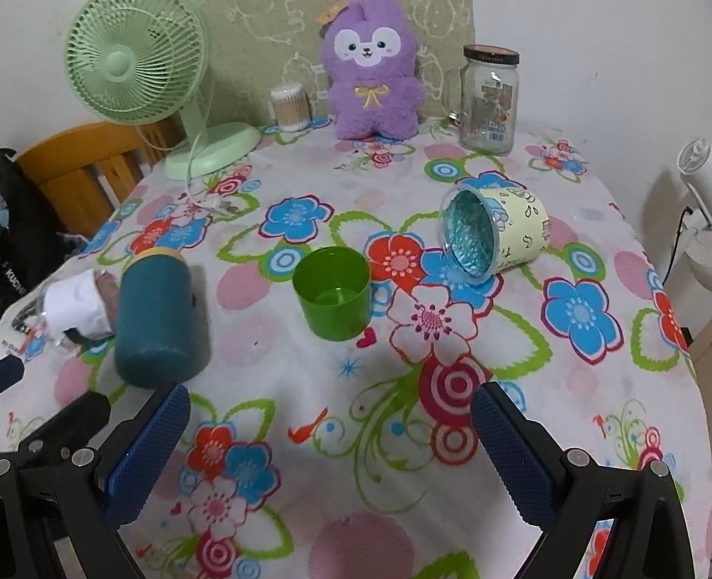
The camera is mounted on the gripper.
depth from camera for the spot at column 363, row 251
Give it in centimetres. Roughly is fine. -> Estimated at 30 centimetres.
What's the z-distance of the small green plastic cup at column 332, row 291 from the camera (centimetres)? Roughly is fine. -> Roughly 26 centimetres from the viewpoint.
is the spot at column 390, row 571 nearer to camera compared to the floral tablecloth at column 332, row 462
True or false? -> True
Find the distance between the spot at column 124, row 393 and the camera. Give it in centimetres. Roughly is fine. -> Maybe 22 centimetres.
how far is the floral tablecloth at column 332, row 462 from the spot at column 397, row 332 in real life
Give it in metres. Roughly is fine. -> roughly 0.10 metres
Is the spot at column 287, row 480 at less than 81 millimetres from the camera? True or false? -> False
